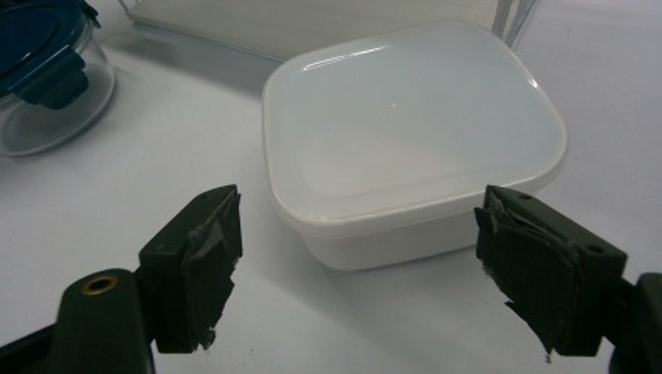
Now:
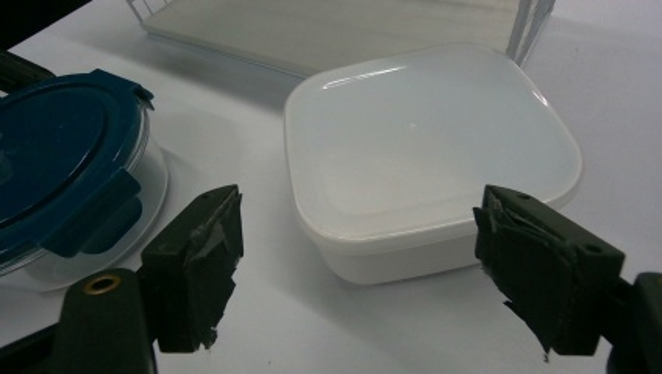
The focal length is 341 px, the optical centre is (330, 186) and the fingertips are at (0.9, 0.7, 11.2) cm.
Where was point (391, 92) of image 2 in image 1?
[374, 73]
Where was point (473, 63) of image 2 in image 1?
[459, 40]
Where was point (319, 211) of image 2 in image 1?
[296, 195]
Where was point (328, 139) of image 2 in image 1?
[306, 121]
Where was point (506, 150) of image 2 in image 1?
[491, 129]
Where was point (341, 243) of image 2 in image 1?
[320, 227]
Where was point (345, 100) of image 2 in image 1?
[326, 81]
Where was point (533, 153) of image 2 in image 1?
[517, 132]
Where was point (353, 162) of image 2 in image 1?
[332, 144]
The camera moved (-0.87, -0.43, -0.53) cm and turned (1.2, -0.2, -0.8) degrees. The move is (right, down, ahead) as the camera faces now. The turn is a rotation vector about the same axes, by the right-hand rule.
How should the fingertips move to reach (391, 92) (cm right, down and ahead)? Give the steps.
In image 1: (374, 73)
Lens distortion: small
Corrected for the turn = (374, 73) rotated by (-1.2, 0.2, 0.8) degrees = (376, 81)
Shift in x = 376 − 391 = -15 px
Pixels from centre = 376 − 330 = 46 px
Depth = (focal length × move right − pixels from centre × move ahead) / shift = (341 × (-0.87) − 46 × (-0.53)) / (-15) = (-296.67 − (-24.38)) / (-15) = -272.29 / (-15) = 18.2 cm
Right of the camera = (x − centre x) × depth / focal length = (391 − 330) × 18.2 / 341 = 3.3 cm
Down from the camera = (y − centre y) × depth / focal length = (92 − 186) × 18.2 / 341 = -5.0 cm
From the fingertips = (right, down, depth) − fingertips = (3.3, -5.0, 18.2) − (0.9, 0.7, 11.2) = (2.4, -5.7, 7.0) cm
If I closed now, would that point be between the fingertips? no
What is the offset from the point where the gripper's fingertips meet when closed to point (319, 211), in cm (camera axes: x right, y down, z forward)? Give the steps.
In image 1: (296, 195)
Lens distortion: small
Corrected for the turn = (296, 195) rotated by (-1.2, 0.2, 0.8) degrees = (297, 202)
Shift in x = 297 − 319 = -22 px
Pixels from centre = 297 − 330 = -33 px
Depth = (focal length × move right − pixels from centre × move ahead) / shift = (341 × (-0.87) − (-33) × (-0.53)) / (-22) = (-296.67 − 17.49) / (-22) = -314.16 / (-22) = 14.3 cm
Right of the camera = (x − centre x) × depth / focal length = (319 − 330) × 14.3 / 341 = -0.5 cm
Down from the camera = (y − centre y) × depth / focal length = (211 − 186) × 14.3 / 341 = 1.0 cm
From the fingertips = (right, down, depth) − fingertips = (-0.5, 1.0, 14.3) − (0.9, 0.7, 11.2) = (-1.4, 0.3, 3.1) cm
If I closed now, would that point be between the fingertips? no
